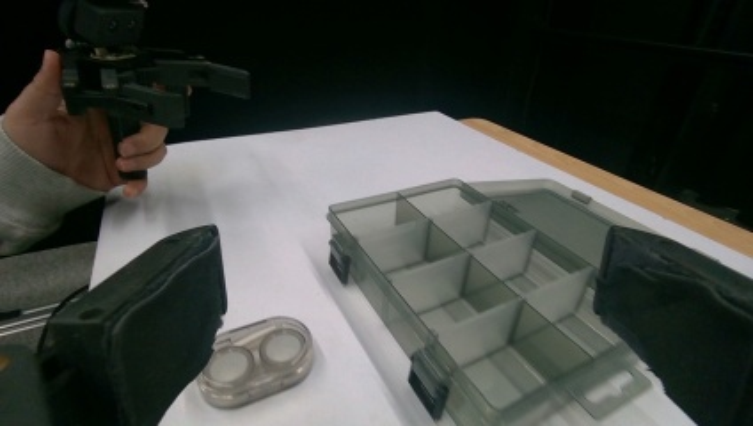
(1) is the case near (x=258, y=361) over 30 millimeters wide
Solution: yep
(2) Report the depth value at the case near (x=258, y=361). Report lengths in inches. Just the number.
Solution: 8.3
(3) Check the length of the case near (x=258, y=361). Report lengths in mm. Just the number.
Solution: 63
